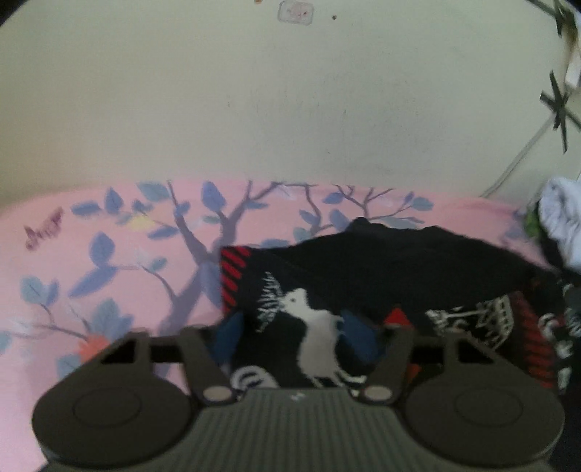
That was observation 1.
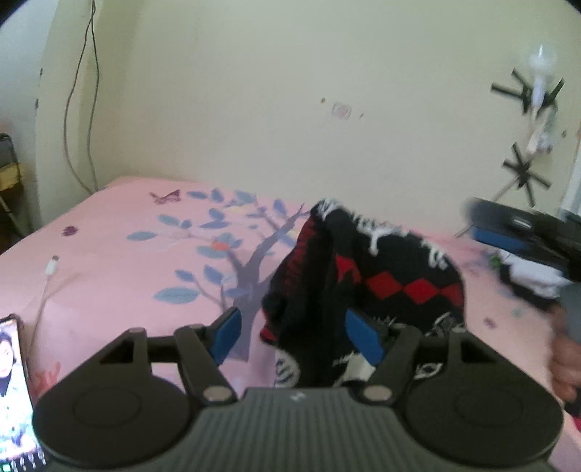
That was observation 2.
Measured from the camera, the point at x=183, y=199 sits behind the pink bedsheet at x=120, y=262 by 20 centimeters.
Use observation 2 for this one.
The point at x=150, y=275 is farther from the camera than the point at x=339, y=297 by 9 centimeters.
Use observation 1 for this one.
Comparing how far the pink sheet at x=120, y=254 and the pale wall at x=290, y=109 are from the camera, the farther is the pale wall.
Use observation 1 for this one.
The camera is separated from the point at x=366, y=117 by 29 centimeters.
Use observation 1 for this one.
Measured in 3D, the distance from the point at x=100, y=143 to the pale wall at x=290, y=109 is 24 centimeters.
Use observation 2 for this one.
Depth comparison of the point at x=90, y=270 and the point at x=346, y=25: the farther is the point at x=346, y=25.
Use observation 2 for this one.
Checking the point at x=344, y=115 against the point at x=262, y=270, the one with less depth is the point at x=262, y=270.
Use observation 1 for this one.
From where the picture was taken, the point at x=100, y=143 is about 25 centimeters away.
